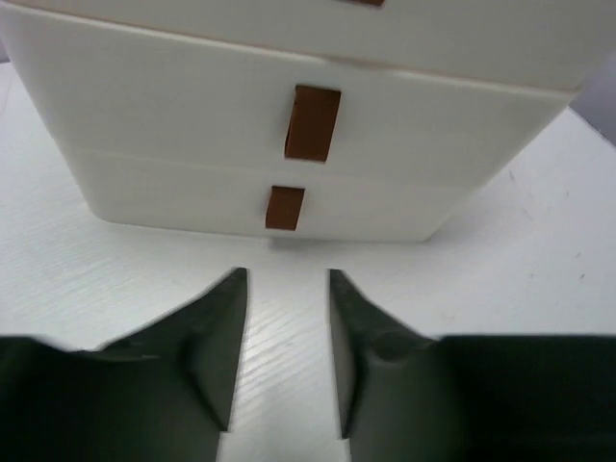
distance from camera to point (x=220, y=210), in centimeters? 24.3
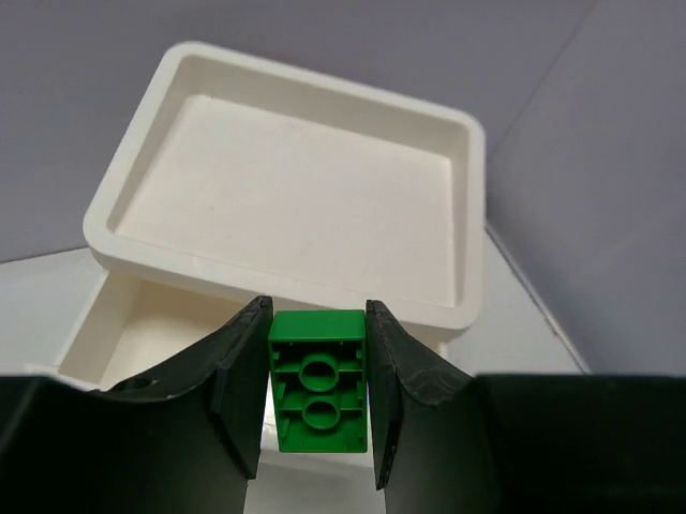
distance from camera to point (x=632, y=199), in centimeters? 51.5
